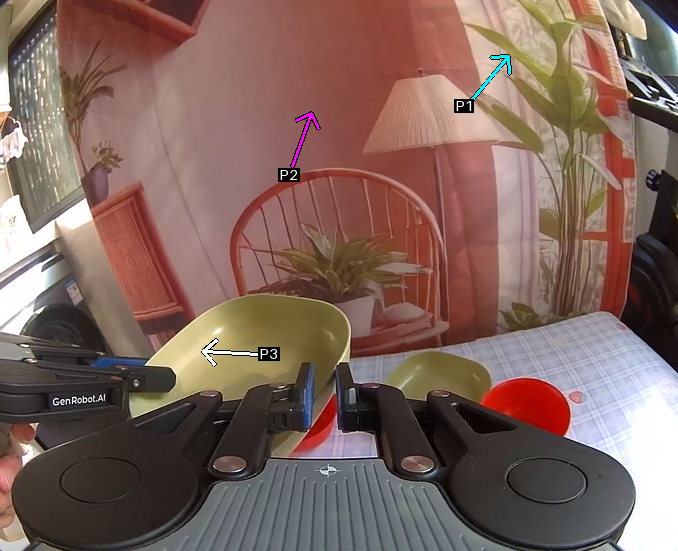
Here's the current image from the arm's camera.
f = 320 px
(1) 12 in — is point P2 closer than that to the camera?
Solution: No
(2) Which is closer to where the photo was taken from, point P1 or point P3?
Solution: Point P3
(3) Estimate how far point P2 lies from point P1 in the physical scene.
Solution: Approximately 14.6 in
